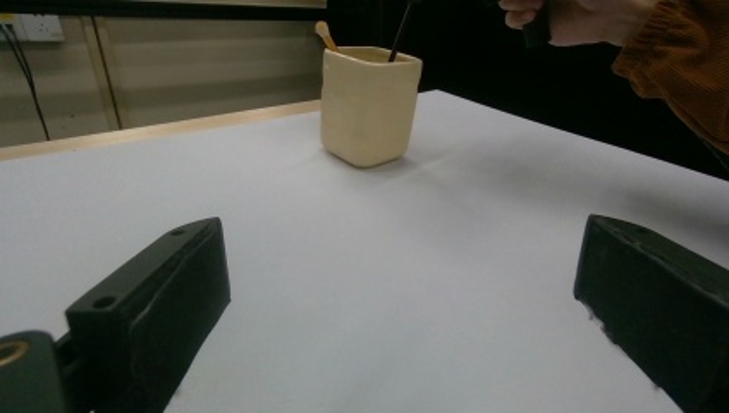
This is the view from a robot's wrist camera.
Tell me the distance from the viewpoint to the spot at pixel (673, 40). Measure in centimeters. About 32.4 centimeters.
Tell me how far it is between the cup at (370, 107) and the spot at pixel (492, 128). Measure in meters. The distance is about 0.285 meters.
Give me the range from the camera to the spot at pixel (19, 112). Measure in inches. Its depth is about 44.0 inches.
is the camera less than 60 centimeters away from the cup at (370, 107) yes
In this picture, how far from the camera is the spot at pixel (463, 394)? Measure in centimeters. Close to 19.0 centimeters.
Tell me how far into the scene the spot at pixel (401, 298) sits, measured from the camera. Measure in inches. Depth: 9.6 inches.
